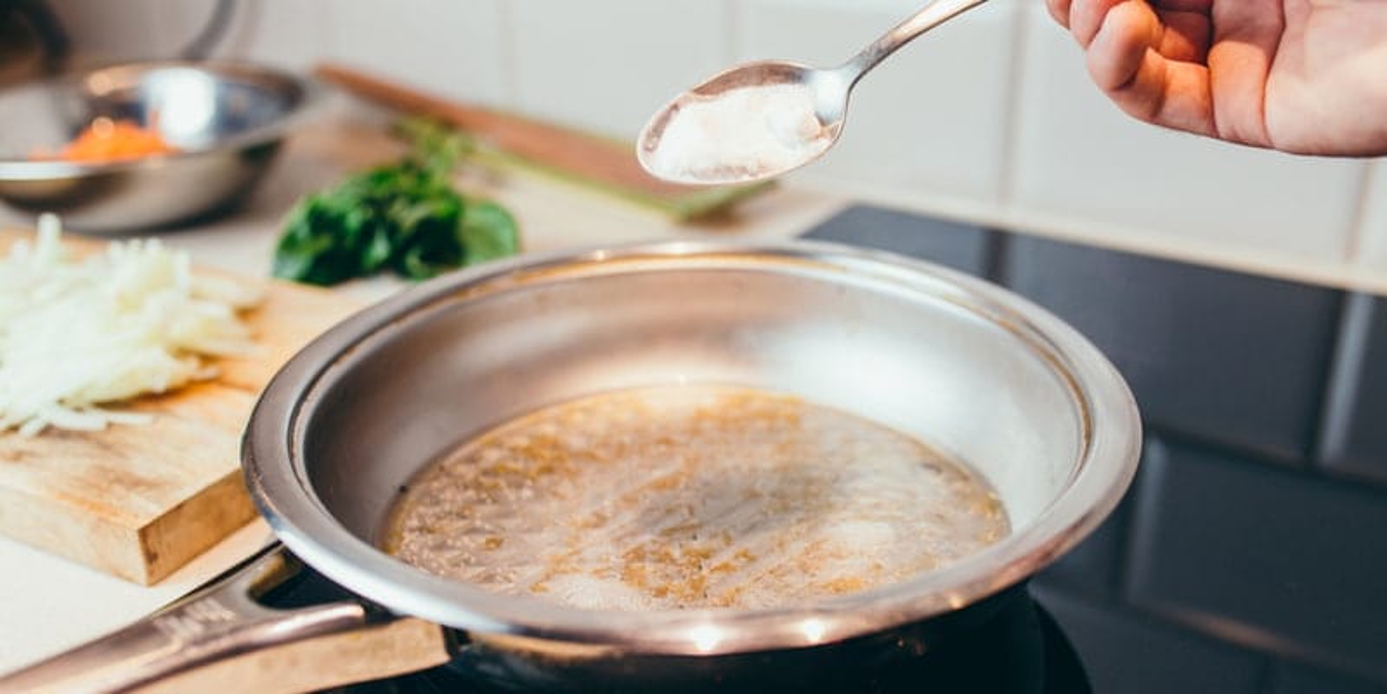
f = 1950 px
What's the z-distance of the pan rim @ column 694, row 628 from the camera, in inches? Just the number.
19.6
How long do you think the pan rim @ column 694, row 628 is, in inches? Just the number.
9.7
